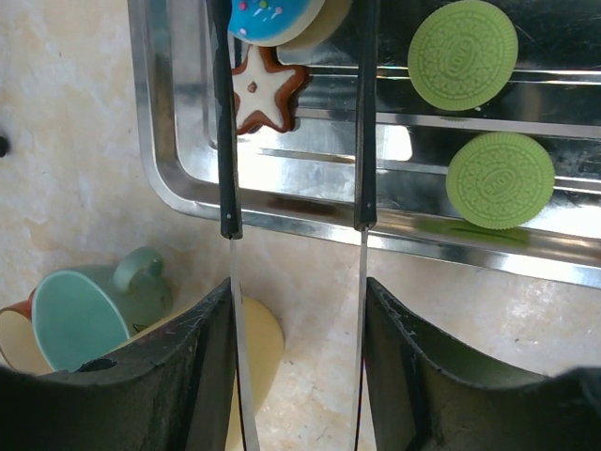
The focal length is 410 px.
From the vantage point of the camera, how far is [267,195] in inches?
9.44

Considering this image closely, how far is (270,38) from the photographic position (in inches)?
7.46

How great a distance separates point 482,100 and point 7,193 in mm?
369

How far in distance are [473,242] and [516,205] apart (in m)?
0.03

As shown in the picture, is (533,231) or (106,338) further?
(106,338)

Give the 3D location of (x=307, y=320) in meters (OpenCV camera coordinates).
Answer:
(0.005, 0.060, 0.254)

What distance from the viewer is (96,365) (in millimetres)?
74

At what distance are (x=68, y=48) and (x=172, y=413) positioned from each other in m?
0.29

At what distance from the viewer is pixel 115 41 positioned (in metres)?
0.26

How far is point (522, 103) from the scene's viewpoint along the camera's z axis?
0.573 ft

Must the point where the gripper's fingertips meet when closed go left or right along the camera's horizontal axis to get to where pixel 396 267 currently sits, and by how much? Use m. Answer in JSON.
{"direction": "right", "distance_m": 0.052}

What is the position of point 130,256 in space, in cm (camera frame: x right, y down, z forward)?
(-9.8, 1.8, 23.7)

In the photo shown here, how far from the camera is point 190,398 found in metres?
0.08

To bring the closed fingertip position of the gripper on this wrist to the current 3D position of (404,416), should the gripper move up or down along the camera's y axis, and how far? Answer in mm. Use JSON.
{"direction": "down", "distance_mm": 17}

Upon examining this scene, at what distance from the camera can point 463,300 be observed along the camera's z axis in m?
0.21

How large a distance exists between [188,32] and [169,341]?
199mm

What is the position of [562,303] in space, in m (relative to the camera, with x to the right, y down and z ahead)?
(0.126, 0.038, 0.190)

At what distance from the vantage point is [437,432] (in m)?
0.06

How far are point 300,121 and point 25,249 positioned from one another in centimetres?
28.5

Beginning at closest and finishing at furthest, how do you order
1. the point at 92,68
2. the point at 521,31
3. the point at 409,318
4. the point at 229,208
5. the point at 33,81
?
the point at 409,318
the point at 229,208
the point at 521,31
the point at 92,68
the point at 33,81

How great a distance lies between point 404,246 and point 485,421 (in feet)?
0.52

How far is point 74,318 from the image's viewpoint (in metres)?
0.27

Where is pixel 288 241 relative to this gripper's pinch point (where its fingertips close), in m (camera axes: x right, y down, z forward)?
(-0.008, -0.012, 0.095)

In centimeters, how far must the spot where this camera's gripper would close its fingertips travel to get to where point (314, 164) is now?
9.3

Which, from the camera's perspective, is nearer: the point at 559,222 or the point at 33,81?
the point at 559,222

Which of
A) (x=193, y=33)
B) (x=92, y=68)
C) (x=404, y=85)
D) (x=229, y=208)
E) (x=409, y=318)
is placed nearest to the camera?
(x=409, y=318)

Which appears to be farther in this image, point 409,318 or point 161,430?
point 409,318
